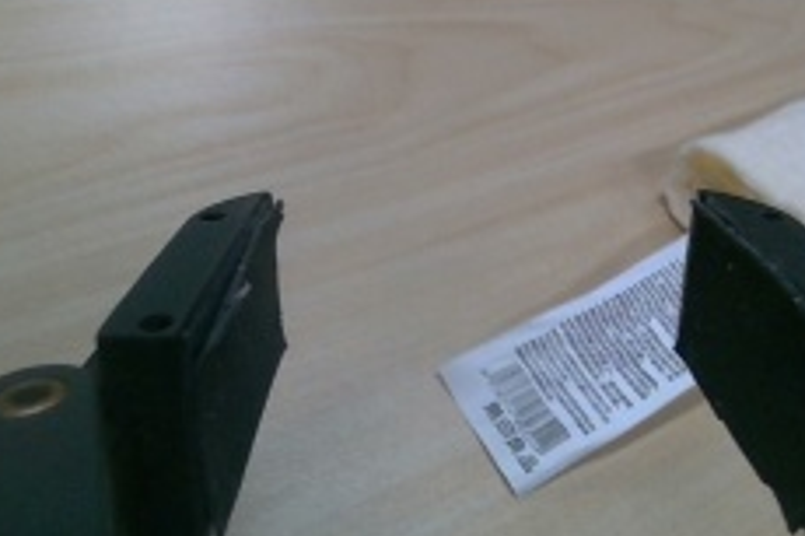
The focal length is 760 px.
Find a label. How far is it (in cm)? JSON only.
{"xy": [579, 369], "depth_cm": 16.8}
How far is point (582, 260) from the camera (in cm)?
18.8
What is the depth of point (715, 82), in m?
0.26
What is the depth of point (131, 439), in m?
0.07
